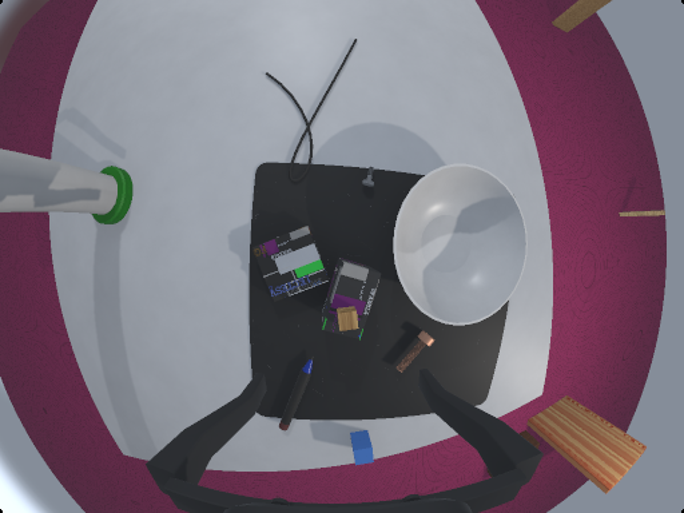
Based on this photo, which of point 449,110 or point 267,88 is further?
point 449,110

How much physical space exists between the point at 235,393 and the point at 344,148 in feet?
1.251

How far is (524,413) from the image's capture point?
1.411 metres

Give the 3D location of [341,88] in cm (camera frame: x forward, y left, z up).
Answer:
(32.1, 0.1, 23.6)

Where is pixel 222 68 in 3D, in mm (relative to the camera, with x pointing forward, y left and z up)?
(302, 182, 285)

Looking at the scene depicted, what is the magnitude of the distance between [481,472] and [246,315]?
7.778 feet

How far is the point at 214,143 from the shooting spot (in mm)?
311

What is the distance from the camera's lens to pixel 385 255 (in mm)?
339

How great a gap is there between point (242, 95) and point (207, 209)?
0.170 m

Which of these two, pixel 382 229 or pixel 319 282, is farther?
pixel 382 229

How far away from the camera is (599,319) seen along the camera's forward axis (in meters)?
1.438

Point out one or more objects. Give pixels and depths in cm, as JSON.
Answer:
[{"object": "cube", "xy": [348, 318], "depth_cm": 25.3}, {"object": "box", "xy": [350, 294], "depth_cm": 27.1}, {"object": "marker", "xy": [295, 396], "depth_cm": 32.7}, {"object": "bolt", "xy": [416, 350], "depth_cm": 33.6}, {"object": "block", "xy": [361, 448], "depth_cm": 31.7}, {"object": "bowl", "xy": [460, 245], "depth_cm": 34.4}]

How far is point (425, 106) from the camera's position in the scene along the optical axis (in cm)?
33.2

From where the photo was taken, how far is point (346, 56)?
31.2cm

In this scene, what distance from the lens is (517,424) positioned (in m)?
1.414

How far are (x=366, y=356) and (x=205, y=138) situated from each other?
379 mm

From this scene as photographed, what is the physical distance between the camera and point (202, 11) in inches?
11.21

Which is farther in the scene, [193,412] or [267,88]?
[193,412]
